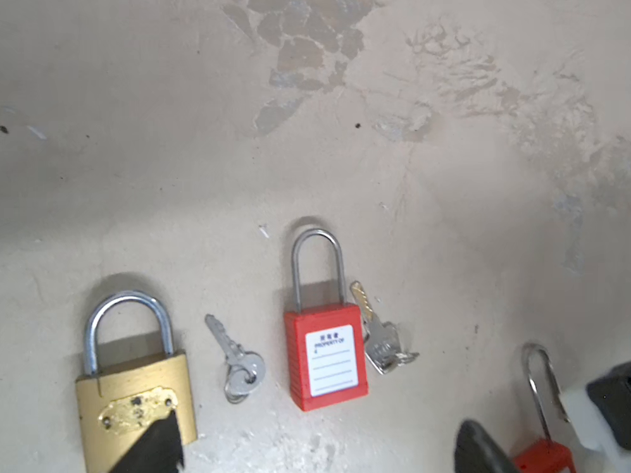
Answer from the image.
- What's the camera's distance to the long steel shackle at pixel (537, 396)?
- 30.2 cm, roughly.
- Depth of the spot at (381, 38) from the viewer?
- 26.8 cm.
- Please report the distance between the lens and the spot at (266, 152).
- The camera is 23.9 cm from the spot at (266, 152).
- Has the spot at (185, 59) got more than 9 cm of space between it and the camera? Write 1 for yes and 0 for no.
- 1
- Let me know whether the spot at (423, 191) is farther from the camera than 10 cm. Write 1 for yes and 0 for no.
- 1
